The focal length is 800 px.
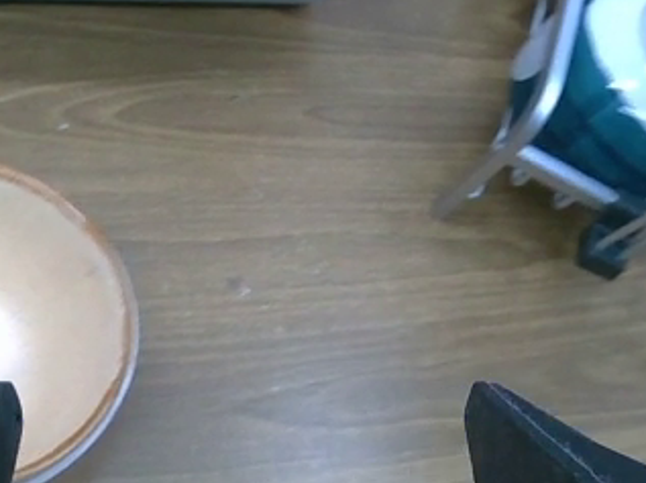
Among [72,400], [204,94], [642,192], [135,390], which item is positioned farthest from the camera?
[204,94]

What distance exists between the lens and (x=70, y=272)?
278 mm

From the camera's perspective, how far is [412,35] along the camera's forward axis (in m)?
0.46

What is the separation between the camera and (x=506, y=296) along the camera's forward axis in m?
0.41

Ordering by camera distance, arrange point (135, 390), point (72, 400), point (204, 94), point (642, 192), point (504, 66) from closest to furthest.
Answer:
point (72, 400), point (135, 390), point (642, 192), point (204, 94), point (504, 66)

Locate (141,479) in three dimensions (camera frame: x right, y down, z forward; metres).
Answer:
(-0.073, 0.096, 0.313)

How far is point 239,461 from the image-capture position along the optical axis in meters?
0.33

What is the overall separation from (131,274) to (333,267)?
0.312 feet

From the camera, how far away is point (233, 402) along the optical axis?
1.109ft

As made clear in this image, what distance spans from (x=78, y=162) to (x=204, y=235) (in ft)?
0.22

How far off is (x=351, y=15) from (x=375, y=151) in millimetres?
84

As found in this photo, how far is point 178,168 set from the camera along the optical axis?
1.230 feet

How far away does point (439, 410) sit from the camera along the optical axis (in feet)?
1.21

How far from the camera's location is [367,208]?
1.312ft

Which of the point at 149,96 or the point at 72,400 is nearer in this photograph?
the point at 72,400

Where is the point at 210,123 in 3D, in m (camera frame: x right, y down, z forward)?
(-0.055, -0.057, 0.390)

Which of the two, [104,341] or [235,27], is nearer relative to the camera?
[104,341]

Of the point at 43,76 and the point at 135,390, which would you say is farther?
the point at 43,76

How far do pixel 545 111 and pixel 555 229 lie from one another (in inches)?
4.44

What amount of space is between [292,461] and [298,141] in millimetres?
158

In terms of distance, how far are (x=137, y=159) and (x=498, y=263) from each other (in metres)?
0.19

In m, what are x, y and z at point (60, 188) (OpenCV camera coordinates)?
(-0.117, -0.023, 0.351)

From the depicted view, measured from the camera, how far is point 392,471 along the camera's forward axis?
0.35m
